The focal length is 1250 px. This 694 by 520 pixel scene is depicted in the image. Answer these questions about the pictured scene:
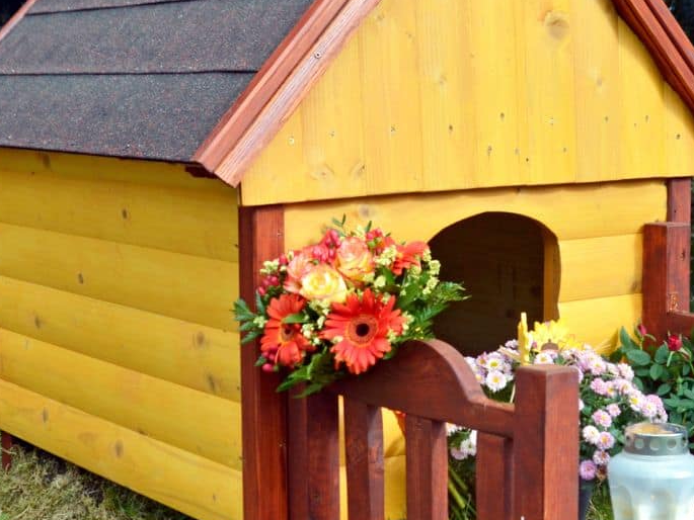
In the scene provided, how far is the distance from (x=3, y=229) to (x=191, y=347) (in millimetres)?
1272

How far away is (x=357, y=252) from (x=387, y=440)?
694 mm

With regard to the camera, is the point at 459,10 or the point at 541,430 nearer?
the point at 541,430

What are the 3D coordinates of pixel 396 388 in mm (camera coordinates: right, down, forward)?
(105, 272, 2623)

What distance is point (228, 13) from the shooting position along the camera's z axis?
3175mm

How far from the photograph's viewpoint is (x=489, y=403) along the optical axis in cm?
238

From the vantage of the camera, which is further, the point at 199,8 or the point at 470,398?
the point at 199,8

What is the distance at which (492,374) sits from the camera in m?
3.12

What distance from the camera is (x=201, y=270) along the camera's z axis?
3086mm

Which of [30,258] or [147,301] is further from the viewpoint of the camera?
[30,258]

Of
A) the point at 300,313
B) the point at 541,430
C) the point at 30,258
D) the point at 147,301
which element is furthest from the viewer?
the point at 30,258

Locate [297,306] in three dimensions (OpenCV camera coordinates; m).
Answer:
(-0.10, 0.10, 2.62)

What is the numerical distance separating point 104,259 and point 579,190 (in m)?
1.32

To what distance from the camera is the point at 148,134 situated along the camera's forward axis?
2990 mm

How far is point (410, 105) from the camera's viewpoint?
300 centimetres

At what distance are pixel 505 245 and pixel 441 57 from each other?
4.98 feet

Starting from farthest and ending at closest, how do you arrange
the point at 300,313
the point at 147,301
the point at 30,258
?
1. the point at 30,258
2. the point at 147,301
3. the point at 300,313

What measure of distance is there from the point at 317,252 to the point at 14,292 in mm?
1722

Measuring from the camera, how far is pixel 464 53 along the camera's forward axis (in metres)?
3.08

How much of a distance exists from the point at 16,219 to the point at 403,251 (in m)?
1.78

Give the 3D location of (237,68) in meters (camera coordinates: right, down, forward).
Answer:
(-0.25, -0.44, 2.89)

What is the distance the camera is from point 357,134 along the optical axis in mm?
2915

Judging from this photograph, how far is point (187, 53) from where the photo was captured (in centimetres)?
318
